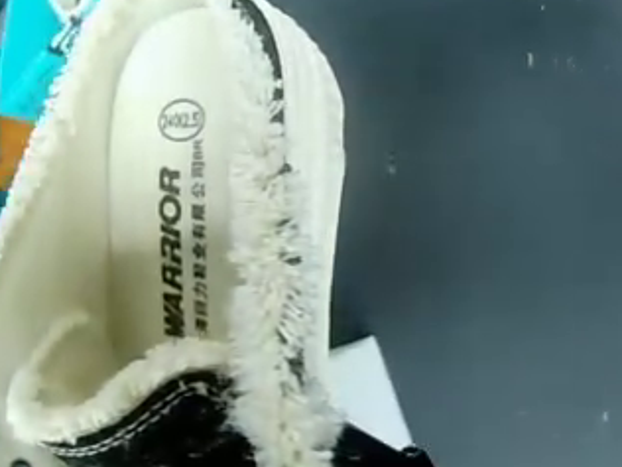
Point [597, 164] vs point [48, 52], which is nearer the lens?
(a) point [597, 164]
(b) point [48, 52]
(a) point [597, 164]
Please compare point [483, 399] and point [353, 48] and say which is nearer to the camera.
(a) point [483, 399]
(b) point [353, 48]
(a) point [483, 399]
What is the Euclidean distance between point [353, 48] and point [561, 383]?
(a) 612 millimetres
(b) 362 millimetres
(b) 362 millimetres
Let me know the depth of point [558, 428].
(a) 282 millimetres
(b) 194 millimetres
(a) 282 millimetres
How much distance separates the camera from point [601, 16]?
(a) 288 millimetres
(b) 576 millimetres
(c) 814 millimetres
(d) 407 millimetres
(a) 288 millimetres
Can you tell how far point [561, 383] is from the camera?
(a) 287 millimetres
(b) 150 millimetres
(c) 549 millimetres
(a) 287 millimetres
